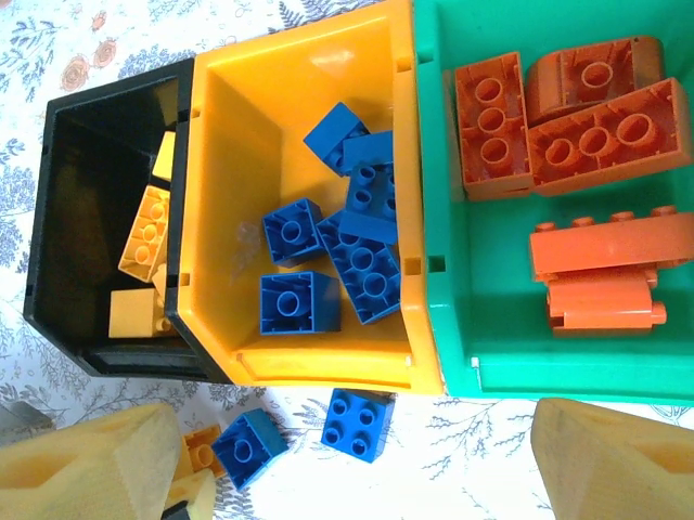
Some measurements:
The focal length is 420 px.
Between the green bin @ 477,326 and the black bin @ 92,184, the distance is 26.3 cm.
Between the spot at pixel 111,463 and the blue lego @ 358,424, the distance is 17.2 cm.
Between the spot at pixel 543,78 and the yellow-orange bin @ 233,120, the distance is 16.6 cm.
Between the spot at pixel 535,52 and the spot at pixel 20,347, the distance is 45.1 cm.
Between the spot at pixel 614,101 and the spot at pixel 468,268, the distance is 9.8 cm.
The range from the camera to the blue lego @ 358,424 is 22.6 cm.
